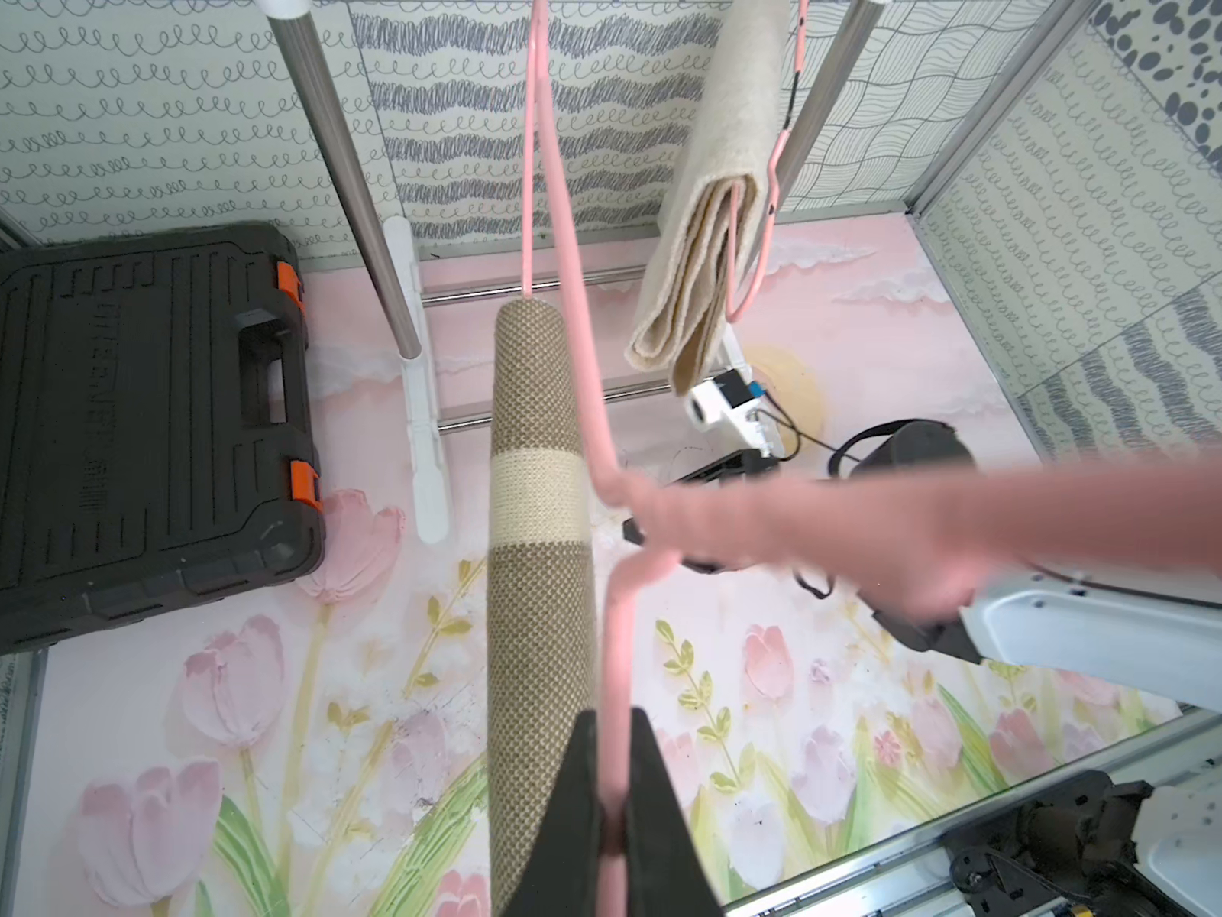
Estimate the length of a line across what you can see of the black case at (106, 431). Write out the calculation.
Actual size ≈ 37.0 cm
Opposite edges: (89, 240), (125, 624)
Size in pixels = √((125 − 89)² + (624 − 240)²) = 386 px
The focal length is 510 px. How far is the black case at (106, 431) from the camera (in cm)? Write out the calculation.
Distance = focal length × actual size / size in pixels = 510 × 37.0 / 386 = 48.9 cm
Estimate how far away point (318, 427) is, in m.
0.564
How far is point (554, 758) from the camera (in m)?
0.145
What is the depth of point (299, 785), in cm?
44.1
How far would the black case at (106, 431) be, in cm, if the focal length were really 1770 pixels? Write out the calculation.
Distance = focal length × actual size / size in pixels = 1770 × 37.0 / 386 = 169.7 cm
